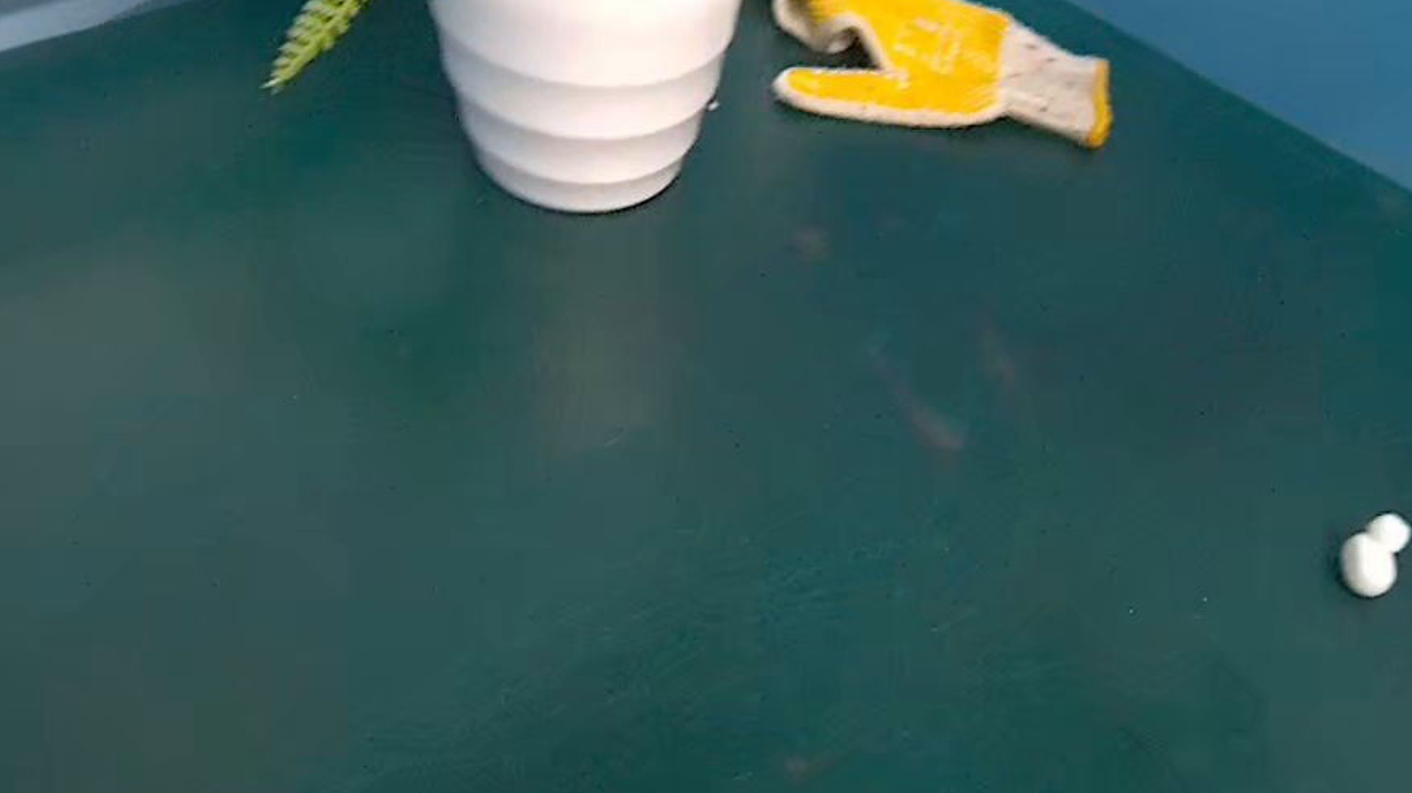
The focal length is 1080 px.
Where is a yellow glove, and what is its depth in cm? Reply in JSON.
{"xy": [964, 71], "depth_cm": 55.3}
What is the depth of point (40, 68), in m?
0.453
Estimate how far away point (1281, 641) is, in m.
0.363
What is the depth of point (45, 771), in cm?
27.2
